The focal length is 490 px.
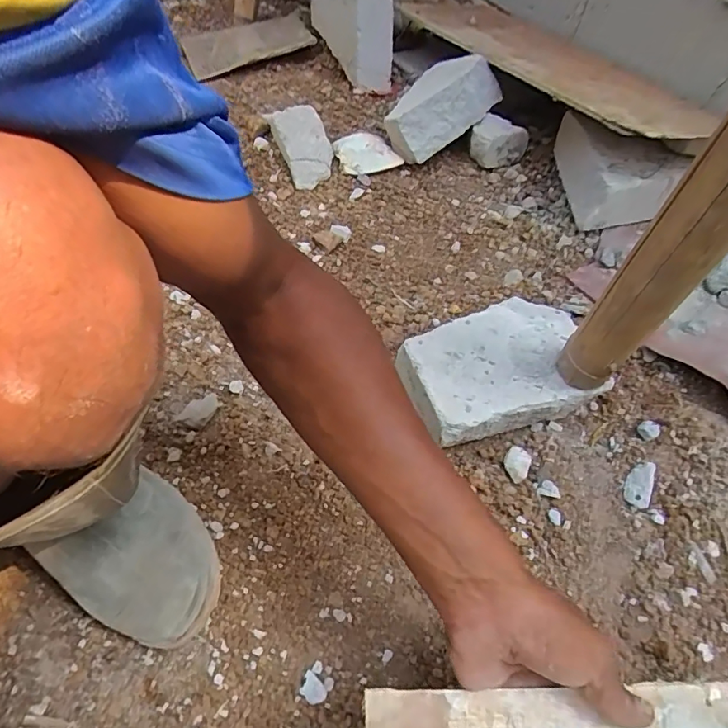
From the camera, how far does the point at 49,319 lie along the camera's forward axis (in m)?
0.126

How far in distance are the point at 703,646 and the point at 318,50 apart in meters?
1.098

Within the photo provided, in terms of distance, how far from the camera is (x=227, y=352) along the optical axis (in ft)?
1.980

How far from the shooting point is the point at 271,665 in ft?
1.421

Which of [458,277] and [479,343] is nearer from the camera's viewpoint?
[479,343]

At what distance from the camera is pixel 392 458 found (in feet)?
0.994

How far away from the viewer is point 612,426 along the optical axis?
0.564 meters

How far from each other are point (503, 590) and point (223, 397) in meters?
0.380

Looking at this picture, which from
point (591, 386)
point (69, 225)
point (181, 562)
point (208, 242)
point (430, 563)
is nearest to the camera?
point (69, 225)

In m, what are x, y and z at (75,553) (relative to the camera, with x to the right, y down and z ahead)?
(-0.248, 0.163, 0.421)

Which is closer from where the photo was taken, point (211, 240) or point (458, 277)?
point (211, 240)

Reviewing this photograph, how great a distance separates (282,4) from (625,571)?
4.457 feet

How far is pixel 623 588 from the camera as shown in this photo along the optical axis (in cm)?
47.0

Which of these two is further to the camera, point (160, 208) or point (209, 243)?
point (209, 243)

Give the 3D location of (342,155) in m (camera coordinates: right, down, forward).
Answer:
(-0.033, -0.329, 0.774)

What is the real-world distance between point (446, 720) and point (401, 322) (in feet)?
1.401

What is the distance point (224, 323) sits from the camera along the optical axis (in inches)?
12.83

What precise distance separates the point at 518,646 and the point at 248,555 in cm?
28.0

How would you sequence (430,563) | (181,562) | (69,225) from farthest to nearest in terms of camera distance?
(181,562) > (430,563) > (69,225)

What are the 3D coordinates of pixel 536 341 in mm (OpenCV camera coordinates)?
(189, -25, 536)

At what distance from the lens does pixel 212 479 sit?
0.512 m

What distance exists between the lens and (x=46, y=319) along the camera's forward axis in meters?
0.126

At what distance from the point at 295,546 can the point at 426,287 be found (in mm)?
366
